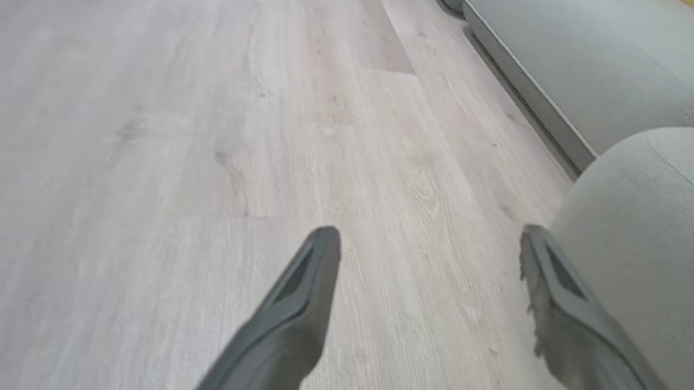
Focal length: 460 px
Q1. Please identify which of the point at x=528, y=147 and the point at x=99, y=13 is nearest the camera.
1. the point at x=99, y=13
2. the point at x=528, y=147
A1. 2. the point at x=528, y=147

Q2. Is the point at x=582, y=64 nearer to the camera than the point at x=396, y=22, or the other way round?
1. the point at x=396, y=22
2. the point at x=582, y=64
A2. 2. the point at x=582, y=64

Q3. How far into the scene is the point at x=109, y=191, counting from the camera?
1. 44 inches
2. 22 inches
3. 31 inches
4. 63 inches
A3. 3. 31 inches

Q4. Find the difference in distance from the camera, the point at x=192, y=45 versus the point at x=386, y=322.
1. 10 inches
2. 21 inches
A4. 2. 21 inches

Q5. Checking: how far is the point at x=109, y=191 from the point at x=99, y=13?
1. 27 inches
2. 54 inches
A5. 1. 27 inches

